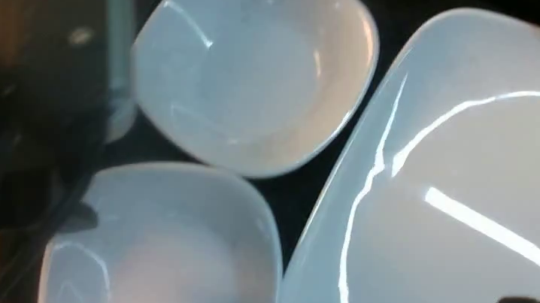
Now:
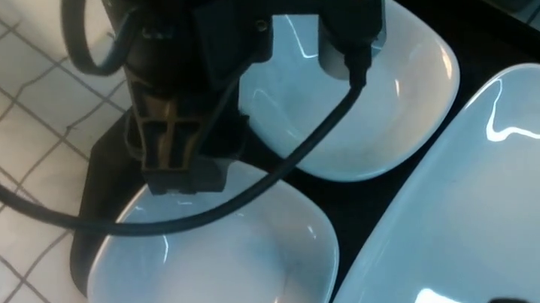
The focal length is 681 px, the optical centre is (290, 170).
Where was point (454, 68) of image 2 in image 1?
[372, 28]
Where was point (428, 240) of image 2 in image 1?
[368, 221]
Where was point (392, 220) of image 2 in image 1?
[327, 207]
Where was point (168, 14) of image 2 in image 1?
moved
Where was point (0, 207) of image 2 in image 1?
out of view
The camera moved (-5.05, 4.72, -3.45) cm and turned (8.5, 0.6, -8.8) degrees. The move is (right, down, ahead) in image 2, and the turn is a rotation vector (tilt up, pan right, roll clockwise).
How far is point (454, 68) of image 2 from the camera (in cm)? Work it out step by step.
Same point in image 1: (372, 28)
Lens distortion: small
Without the rotation = (372, 28) rotated by (-8.5, -0.6, 8.8) degrees = (376, 144)
Disparity in x = 376 - 454 = -78 px
Pixels from centre = 376 - 290 = 86 px
Depth = (focal length * move right - pixels from centre * move ahead) / disparity = (681 * (-5.05) - 86 * (-3.45)) / (-78) = (-3439.05 - (-296.7)) / (-78) = -3142.35 / (-78) = 40.3 cm
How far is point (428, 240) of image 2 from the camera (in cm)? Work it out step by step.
Same point in image 1: (368, 221)
Lens distortion: small
Without the rotation = (368, 221) rotated by (-8.5, -0.6, 8.8) degrees = (346, 335)
Disparity in y = 335 - 240 = 95 px
Pixels from centre = 335 - 170 = 165 px
Depth = (focal length * move down - pixels from centre * move ahead) / disparity = (681 * 4.72 - 165 * (-3.45)) / 95 = (3214.32 - (-569.25)) / 95 = 3783.57 / 95 = 39.8 cm
